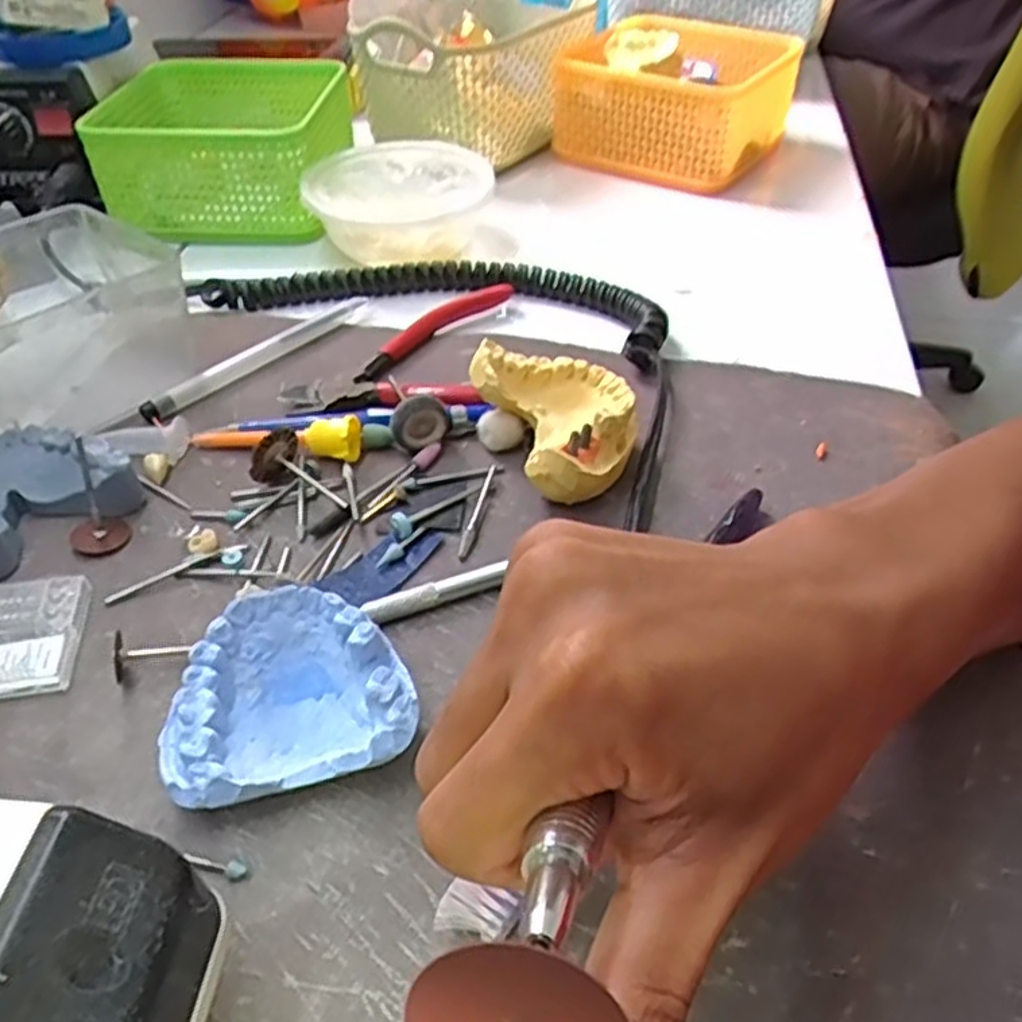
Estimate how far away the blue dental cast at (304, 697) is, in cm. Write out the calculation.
Edge pixels: (165, 719), (419, 719)
Physical span ≈ 7.4 cm
Apparent span = 419 - 165 = 254 px
Focal length ≈ 860 px
Depth = focal length × physical span / apparent span = 860 × 7.4 / 254 = 25.1 cm
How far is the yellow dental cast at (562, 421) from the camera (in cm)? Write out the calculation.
Edge pixels: (479, 394), (635, 395)
Physical span ≈ 6.2 cm
Apparent span = √((635 - 479)² + (395 - 394)²) = 156 px
Depth = focal length × physical span / apparent span = 860 × 6.2 / 156 = 34.2 cm
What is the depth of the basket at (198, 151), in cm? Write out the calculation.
Edge pixels: (78, 139), (354, 139)
Physical span ≈ 17.0 cm
Apparent span = 354 - 78 = 276 px
Depth = focal length × physical span / apparent span = 860 × 17.0 / 276 = 53.0 cm
